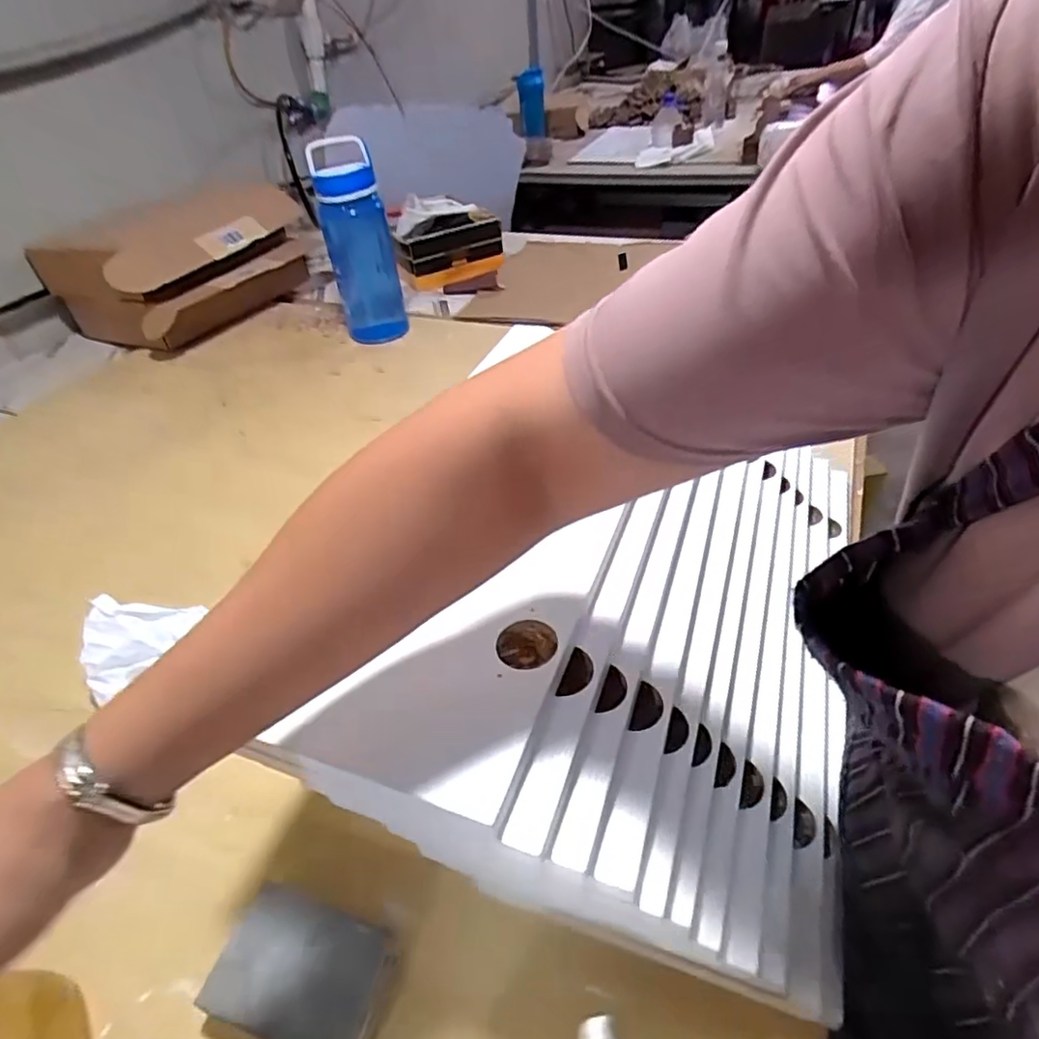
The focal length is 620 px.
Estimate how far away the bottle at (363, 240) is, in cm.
104.7
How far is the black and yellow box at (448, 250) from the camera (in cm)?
130.9
